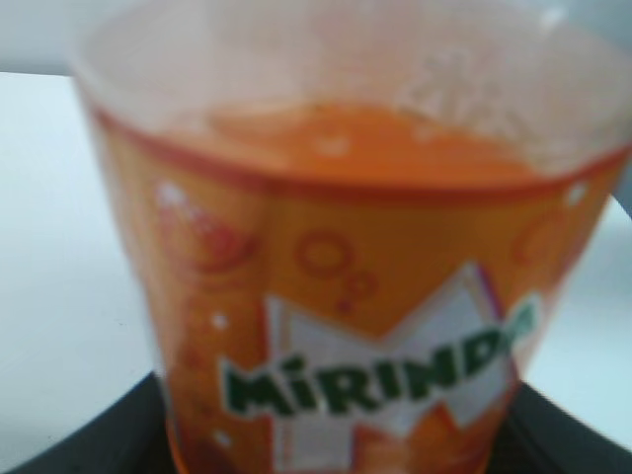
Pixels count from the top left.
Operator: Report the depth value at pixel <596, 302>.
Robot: ~7.4 inches
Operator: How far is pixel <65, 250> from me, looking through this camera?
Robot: ~7.6 inches
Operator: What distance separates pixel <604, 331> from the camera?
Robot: ~6.9 inches
